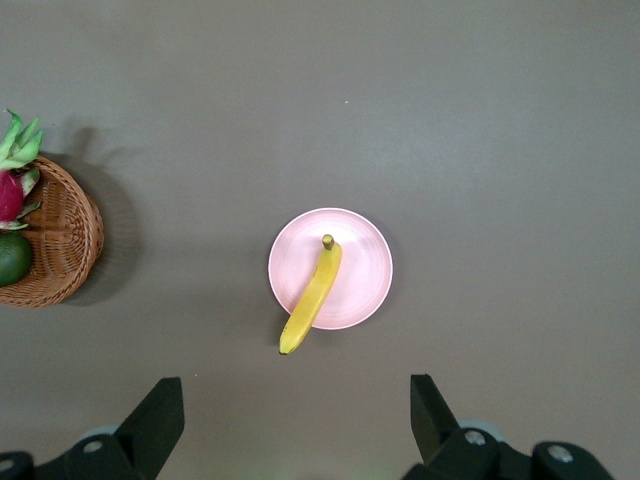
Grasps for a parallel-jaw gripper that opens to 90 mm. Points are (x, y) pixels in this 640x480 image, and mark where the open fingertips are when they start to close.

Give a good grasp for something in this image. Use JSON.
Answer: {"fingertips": [[301, 284], [332, 297]]}

